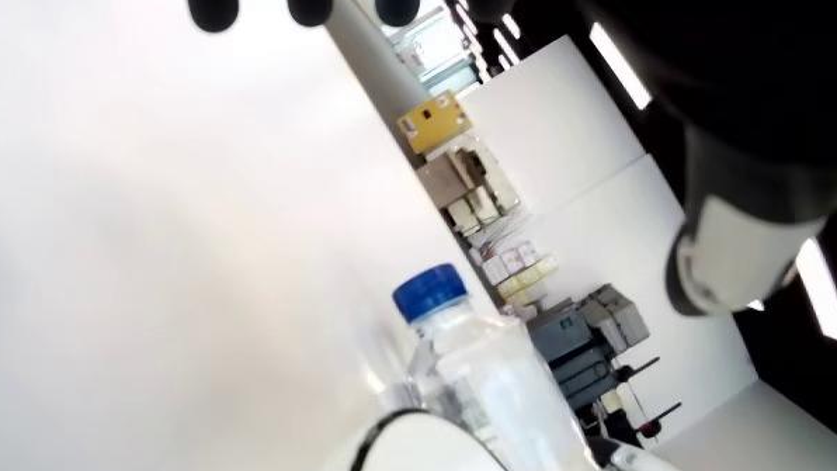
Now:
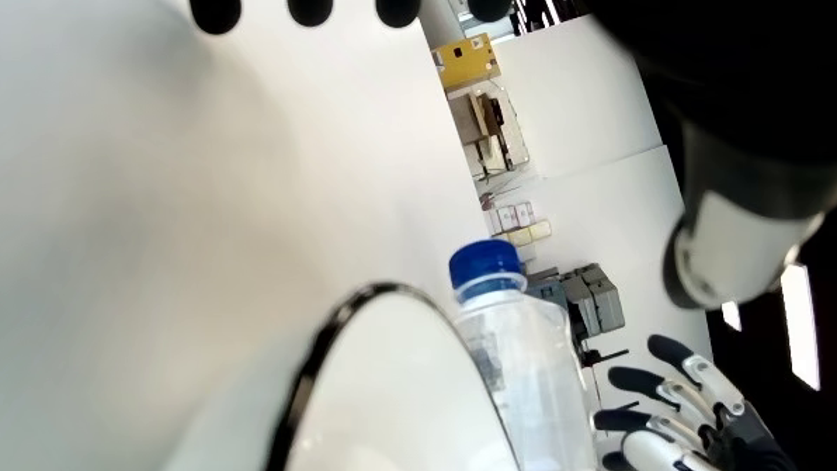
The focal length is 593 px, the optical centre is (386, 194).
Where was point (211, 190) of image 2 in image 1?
[226, 362]
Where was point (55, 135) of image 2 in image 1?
[100, 361]
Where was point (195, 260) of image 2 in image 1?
[228, 423]
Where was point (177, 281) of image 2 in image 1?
[218, 443]
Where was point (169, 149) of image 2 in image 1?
[185, 341]
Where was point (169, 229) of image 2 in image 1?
[202, 405]
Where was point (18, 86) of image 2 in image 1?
[61, 330]
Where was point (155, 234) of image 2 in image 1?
[192, 412]
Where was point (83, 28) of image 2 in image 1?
[93, 264]
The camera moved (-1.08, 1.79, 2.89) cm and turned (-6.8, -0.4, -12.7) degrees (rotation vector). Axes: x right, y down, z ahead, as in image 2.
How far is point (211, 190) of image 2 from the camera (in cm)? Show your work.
Match in image 1: (226, 362)
Lens distortion: too large to triangulate
Estimated depth ~ 12.7 cm
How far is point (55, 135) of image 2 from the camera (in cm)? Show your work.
Match in image 1: (100, 361)
Lens distortion: too large to triangulate
Estimated depth ~ 8.5 cm
